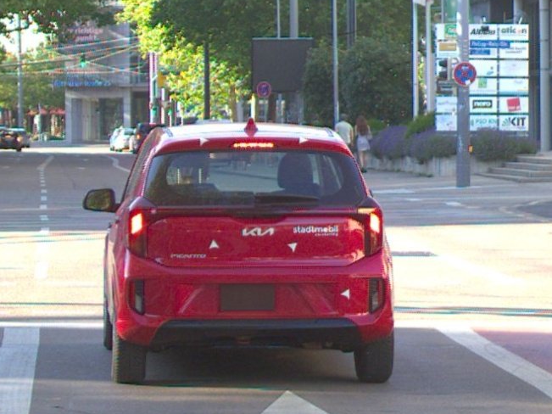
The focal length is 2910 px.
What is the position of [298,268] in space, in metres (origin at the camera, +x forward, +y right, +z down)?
(16.26, 0.12, 0.34)

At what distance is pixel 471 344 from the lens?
19.7 meters

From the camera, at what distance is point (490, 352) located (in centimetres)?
1908

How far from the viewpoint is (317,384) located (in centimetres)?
1657

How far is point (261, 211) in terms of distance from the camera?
1631 cm

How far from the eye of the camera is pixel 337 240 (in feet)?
53.3

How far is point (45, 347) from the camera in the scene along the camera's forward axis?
764 inches

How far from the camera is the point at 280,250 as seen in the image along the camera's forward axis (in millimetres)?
16230

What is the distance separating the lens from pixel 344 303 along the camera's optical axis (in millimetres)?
16246

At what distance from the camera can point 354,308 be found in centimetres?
1626
